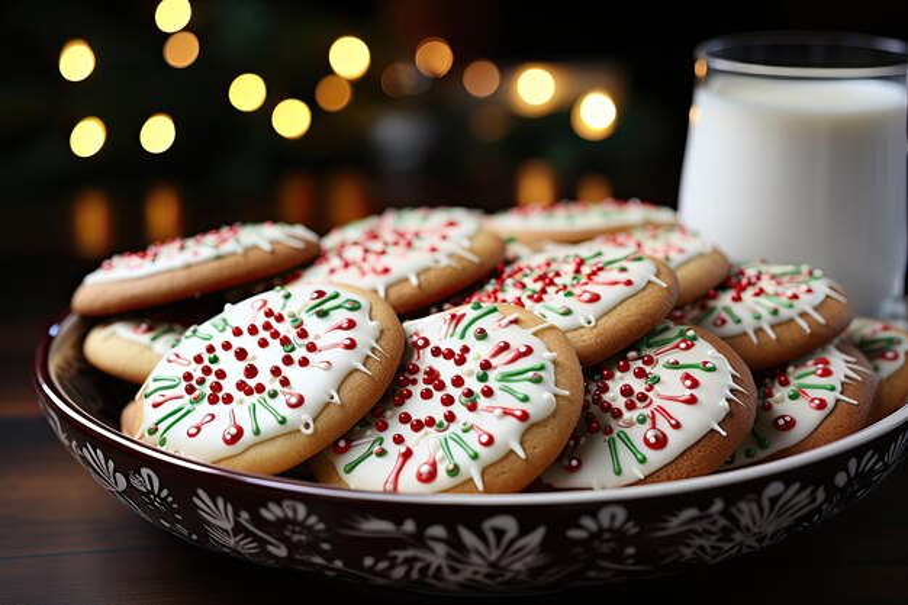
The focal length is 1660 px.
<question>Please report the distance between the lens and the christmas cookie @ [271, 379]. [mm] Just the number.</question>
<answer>420</answer>
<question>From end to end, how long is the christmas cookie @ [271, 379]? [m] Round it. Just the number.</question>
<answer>0.07</answer>
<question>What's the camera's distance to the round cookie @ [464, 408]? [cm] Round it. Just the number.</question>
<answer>41</answer>
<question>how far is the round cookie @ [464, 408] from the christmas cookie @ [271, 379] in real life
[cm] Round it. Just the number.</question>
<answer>5</answer>
